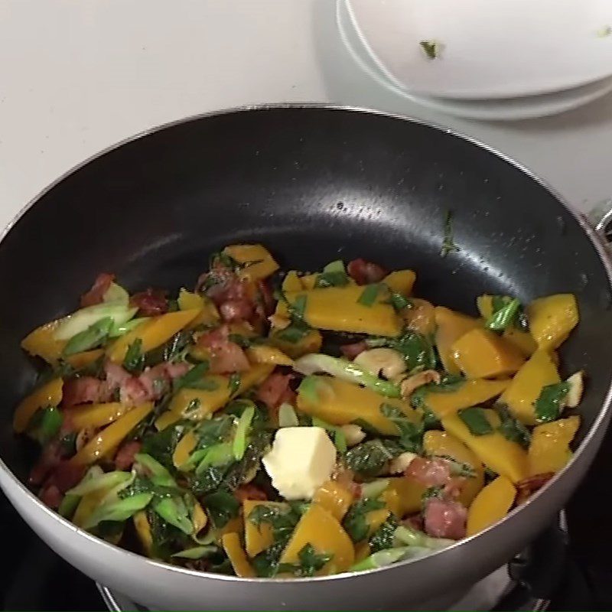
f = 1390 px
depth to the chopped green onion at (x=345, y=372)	64.1cm
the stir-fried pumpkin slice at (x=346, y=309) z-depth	65.7cm
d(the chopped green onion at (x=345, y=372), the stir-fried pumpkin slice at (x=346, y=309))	3.3cm
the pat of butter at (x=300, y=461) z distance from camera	58.4cm
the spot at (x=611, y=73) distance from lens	67.6cm
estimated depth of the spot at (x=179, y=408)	62.3cm
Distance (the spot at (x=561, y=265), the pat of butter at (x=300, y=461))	15.9cm
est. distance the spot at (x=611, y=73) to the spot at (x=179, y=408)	26.4cm
